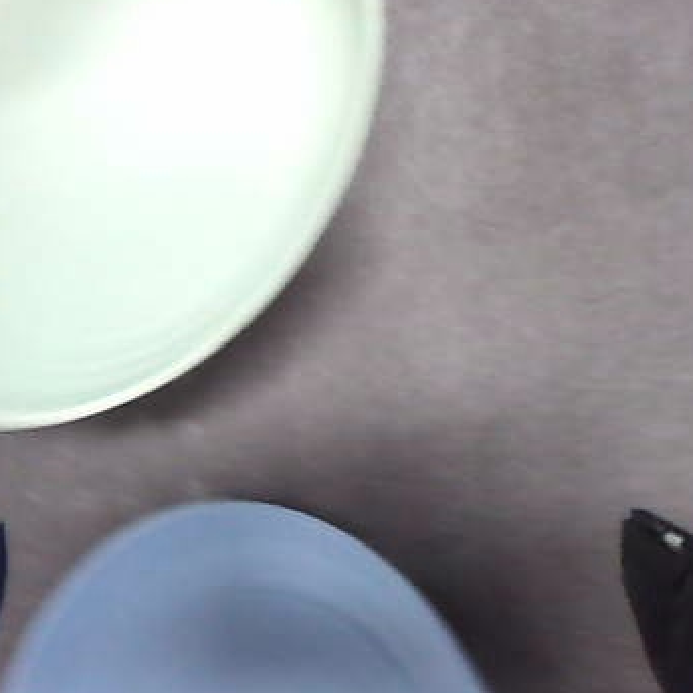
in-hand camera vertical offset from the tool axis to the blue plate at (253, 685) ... 14.6 cm down
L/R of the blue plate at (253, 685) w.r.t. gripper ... Left
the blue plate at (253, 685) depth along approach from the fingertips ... 14.4 cm
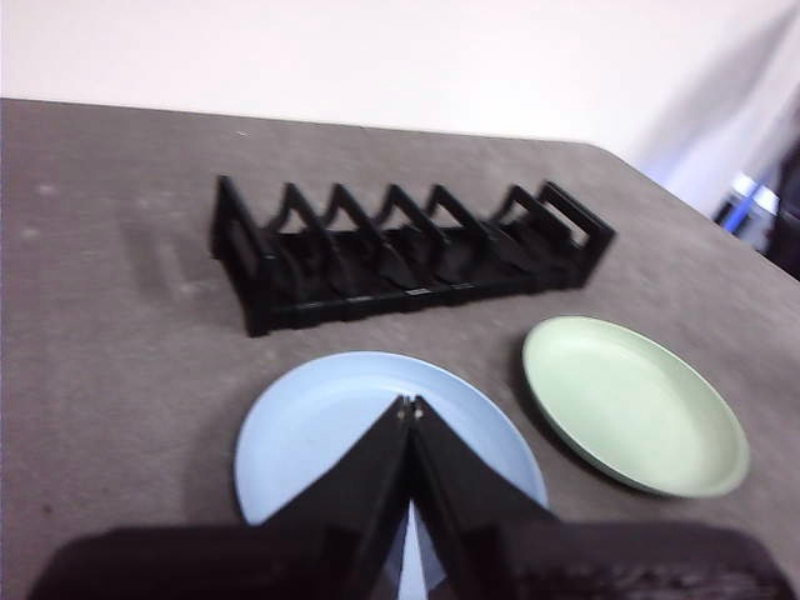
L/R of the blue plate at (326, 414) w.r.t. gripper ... Left
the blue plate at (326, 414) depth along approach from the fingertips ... 23.5 cm
